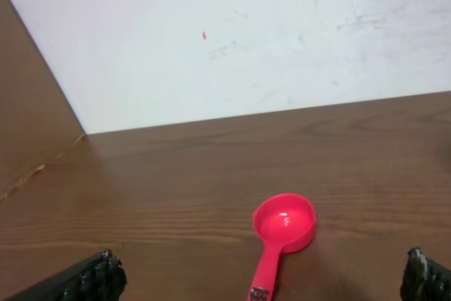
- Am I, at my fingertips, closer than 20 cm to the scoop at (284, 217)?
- No
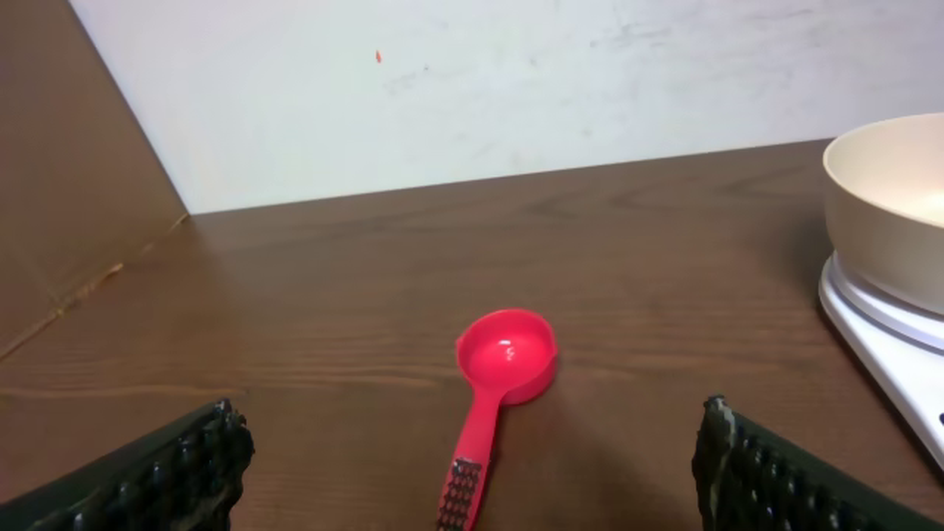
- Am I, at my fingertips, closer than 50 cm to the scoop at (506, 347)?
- Yes
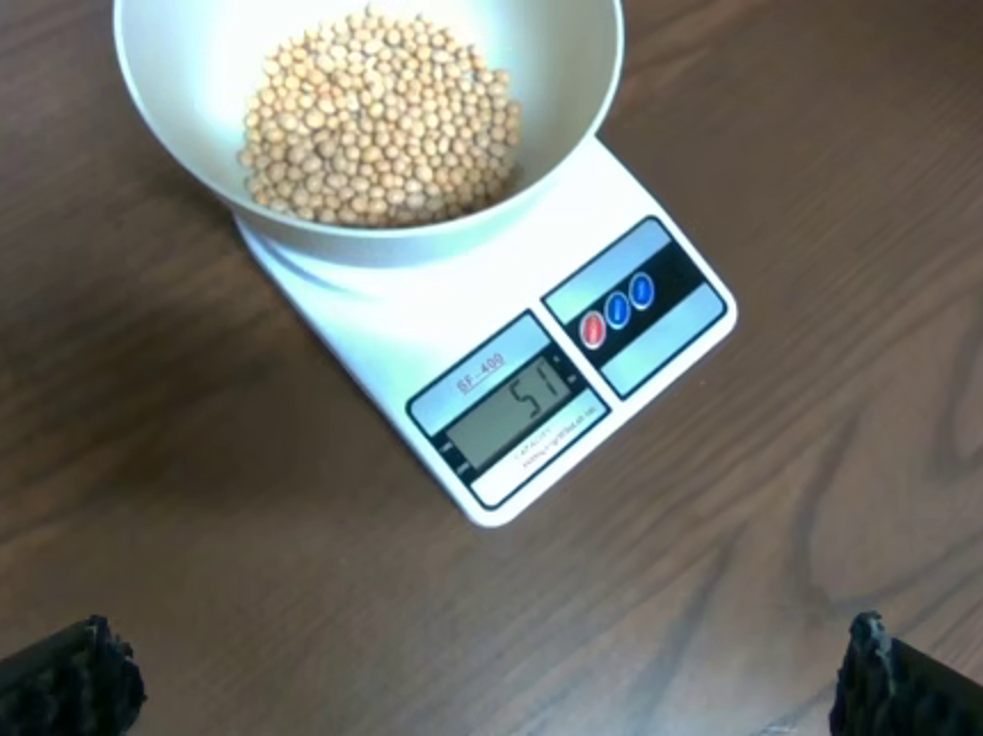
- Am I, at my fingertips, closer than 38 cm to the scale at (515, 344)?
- Yes
